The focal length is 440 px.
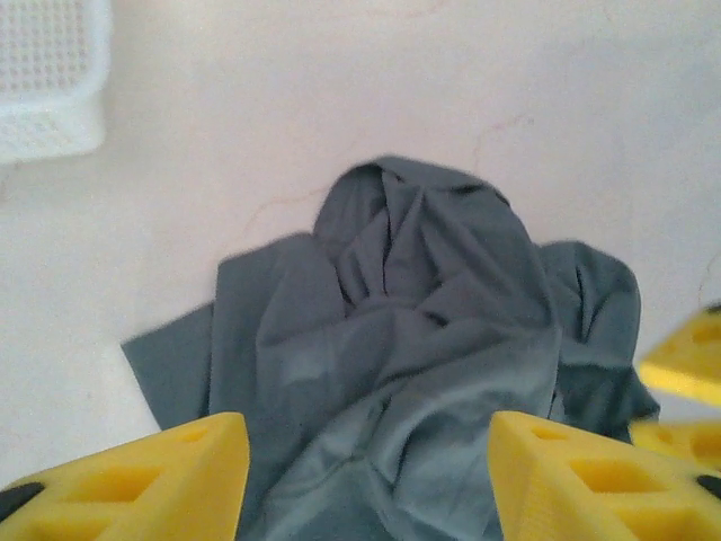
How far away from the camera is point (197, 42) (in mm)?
445

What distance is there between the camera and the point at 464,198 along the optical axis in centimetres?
41.6

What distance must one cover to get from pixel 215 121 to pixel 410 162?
0.619ft

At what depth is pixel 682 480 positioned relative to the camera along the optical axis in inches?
2.47

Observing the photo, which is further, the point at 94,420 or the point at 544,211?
the point at 544,211

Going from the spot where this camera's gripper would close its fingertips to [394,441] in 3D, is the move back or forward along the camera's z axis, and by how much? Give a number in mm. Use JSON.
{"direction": "forward", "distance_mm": 174}

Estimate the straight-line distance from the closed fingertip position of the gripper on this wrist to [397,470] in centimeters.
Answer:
20.4

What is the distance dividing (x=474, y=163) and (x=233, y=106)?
24.3 centimetres

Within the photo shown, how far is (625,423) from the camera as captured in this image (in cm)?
31.2

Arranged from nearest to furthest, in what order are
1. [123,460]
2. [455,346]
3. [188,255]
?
[123,460] < [455,346] < [188,255]

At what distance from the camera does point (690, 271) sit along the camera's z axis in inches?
17.17

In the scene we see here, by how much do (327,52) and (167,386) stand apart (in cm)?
36.1

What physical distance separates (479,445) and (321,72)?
1.247 ft

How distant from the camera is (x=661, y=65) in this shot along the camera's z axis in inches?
21.08

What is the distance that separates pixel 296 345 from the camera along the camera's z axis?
31.2 cm

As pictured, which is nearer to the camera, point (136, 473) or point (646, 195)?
point (136, 473)

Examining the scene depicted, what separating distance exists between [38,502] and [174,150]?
38.9 centimetres

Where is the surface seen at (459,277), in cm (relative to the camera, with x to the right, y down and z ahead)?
(7.4, 0.6, 33.6)

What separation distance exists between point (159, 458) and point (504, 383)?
0.672 ft

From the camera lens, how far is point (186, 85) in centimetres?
42.6

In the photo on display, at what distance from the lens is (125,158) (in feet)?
1.28

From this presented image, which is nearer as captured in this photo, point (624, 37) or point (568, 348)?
point (568, 348)

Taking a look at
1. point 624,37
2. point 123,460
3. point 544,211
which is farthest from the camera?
point 624,37

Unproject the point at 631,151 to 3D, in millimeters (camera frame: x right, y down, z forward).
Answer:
(295, -129, 480)

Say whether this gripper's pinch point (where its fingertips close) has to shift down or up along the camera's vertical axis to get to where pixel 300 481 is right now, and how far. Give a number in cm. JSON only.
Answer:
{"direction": "down", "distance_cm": 10.2}

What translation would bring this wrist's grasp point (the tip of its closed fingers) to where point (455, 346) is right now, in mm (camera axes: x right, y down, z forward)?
(60, 15, 194)

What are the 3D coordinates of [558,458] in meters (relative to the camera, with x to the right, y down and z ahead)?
(0.031, 0.030, 0.070)
